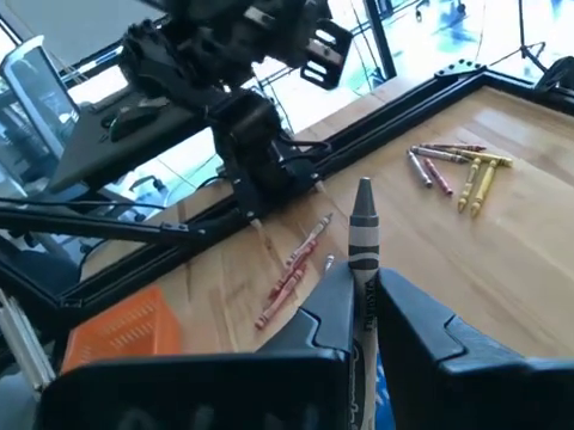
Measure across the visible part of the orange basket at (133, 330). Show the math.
Actual size ≈ 12.1 cm
Opposite edges: (70, 335), (175, 318)
Apparent size = √((175 - 70)² + (335 - 318)²) = 106 px
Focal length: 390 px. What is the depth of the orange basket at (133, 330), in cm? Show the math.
Distance from the camera = focal length · actual size / apparent size = 390 · 12.1 / 106 = 44.5 cm
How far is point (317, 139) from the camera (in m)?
0.688
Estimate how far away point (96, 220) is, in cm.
50.3
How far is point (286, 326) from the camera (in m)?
0.069
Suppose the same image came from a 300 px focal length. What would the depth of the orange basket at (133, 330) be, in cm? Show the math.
Distance from the camera = focal length · actual size / apparent size = 300 · 12.1 / 106 = 34.2 cm
